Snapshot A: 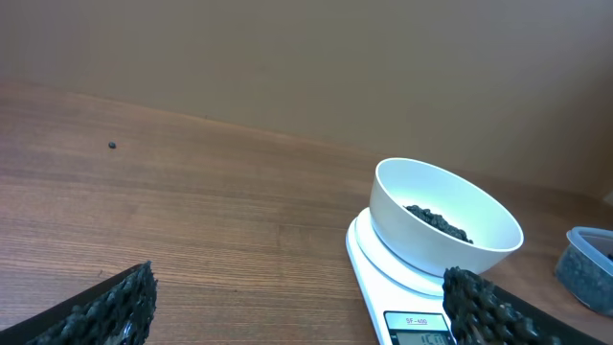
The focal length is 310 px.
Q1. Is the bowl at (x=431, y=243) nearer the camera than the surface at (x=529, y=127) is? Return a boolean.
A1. true

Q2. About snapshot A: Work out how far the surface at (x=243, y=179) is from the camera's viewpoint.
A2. 45.0 cm

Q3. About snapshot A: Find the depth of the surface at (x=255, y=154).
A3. 52.1 cm

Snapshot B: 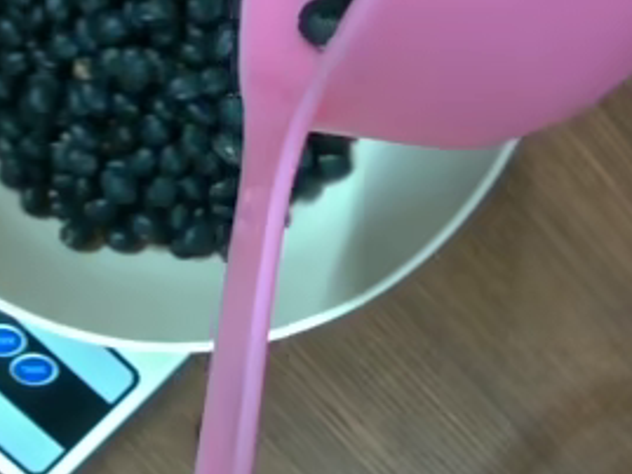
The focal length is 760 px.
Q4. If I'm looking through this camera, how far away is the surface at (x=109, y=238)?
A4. 21.4 cm

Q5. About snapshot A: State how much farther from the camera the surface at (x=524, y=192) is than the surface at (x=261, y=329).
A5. 47.3 cm

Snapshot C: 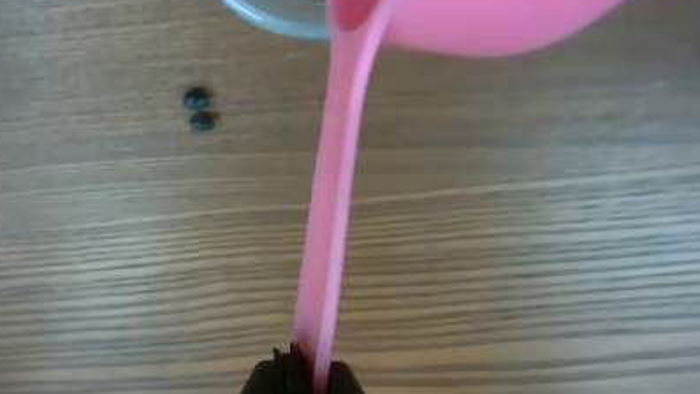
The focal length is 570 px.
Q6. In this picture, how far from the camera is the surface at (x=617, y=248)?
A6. 30.4 cm

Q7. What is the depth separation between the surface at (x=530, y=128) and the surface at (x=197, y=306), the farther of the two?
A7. 5.2 cm

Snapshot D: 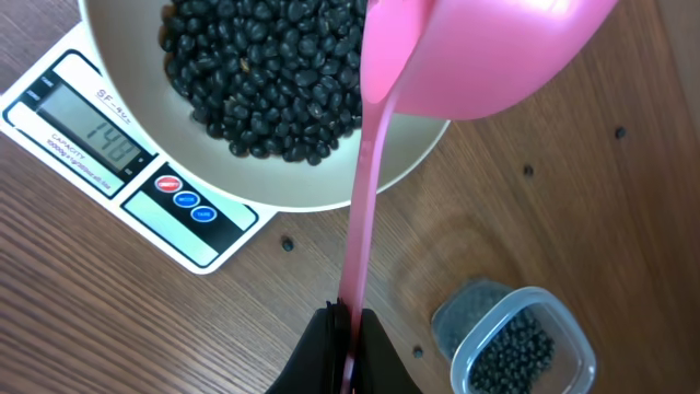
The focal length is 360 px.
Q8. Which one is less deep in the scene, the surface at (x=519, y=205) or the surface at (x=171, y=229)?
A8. the surface at (x=171, y=229)

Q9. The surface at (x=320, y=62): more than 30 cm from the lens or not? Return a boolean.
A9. false

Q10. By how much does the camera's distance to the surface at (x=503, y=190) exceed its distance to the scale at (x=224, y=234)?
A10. 9.8 cm

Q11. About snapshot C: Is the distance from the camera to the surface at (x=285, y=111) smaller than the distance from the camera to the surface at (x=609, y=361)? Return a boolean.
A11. true

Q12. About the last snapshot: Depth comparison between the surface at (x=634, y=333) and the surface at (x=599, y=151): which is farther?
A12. the surface at (x=634, y=333)

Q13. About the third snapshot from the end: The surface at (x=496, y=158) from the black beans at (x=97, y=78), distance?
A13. 10.5 cm

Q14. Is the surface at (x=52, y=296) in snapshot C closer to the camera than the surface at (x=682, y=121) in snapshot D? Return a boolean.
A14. true

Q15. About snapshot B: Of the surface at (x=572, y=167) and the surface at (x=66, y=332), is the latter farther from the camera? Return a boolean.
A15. false

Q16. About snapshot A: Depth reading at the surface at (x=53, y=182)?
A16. 33.8 cm

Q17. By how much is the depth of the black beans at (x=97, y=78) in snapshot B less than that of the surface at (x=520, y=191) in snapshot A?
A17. 53.2 cm

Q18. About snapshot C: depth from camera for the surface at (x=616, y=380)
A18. 35.4 cm

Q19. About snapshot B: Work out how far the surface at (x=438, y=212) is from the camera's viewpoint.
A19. 18.6 cm

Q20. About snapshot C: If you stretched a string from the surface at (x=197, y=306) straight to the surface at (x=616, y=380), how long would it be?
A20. 25.1 cm

